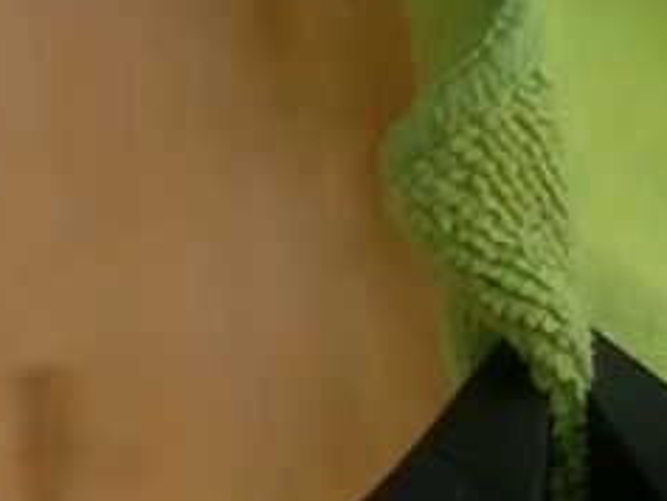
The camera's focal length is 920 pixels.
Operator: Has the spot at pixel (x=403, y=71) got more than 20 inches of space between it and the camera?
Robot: no
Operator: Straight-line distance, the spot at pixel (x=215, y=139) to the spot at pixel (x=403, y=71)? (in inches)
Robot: 2.3 inches
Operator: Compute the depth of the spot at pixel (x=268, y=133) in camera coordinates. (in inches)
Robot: 10.7 inches
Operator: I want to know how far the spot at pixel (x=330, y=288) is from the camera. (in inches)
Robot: 10.4 inches
